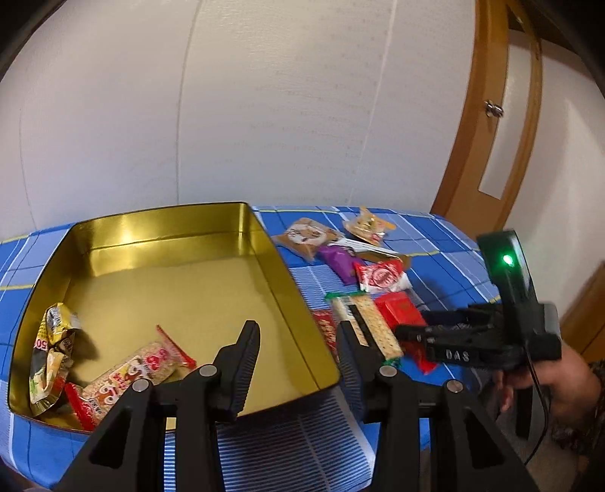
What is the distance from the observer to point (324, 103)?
1.241 ft

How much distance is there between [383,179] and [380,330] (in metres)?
0.463

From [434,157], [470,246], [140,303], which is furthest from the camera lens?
[434,157]

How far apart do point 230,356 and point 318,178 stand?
466 millimetres

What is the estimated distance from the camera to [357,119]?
0.421m

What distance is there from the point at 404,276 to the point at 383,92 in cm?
41.4

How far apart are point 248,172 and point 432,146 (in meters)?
0.527

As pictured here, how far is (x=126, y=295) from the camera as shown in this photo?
0.696 ft

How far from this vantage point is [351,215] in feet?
1.540

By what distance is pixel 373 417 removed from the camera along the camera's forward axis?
0.063m

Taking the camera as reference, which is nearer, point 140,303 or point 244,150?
point 140,303

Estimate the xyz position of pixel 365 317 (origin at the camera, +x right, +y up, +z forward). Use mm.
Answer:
(70, -55, 229)

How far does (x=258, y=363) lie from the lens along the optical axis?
7.43 inches

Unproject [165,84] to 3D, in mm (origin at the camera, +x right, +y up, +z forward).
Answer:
(-222, 304, 255)

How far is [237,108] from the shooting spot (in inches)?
13.17

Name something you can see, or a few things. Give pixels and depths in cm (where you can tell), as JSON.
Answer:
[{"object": "gold-lined tin box", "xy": [264, 242], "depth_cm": 26.1}, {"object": "rice-cracker packet", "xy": [129, 374], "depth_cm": 12.3}, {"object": "crumpled yellow packet", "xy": [53, 348]}, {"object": "wooden door", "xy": [495, 125]}]

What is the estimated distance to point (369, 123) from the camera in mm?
436

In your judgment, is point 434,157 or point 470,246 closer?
point 470,246
